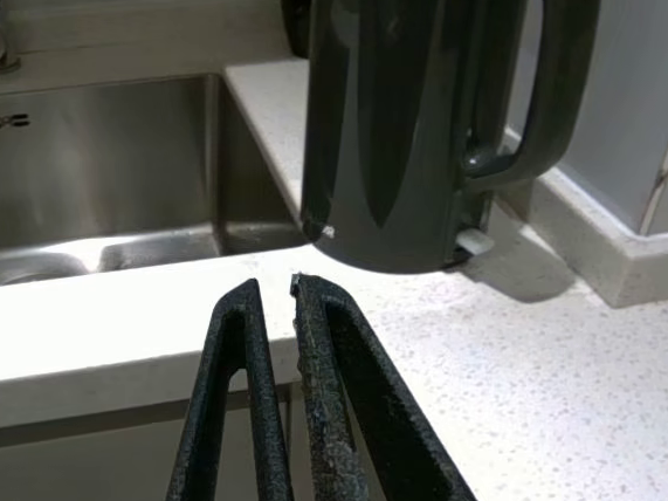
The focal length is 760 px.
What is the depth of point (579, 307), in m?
0.478
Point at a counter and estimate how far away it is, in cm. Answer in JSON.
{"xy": [649, 425], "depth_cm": 40.1}
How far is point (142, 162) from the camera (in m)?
0.902
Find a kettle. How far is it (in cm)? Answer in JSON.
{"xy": [401, 96], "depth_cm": 44.2}
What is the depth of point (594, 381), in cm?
42.7
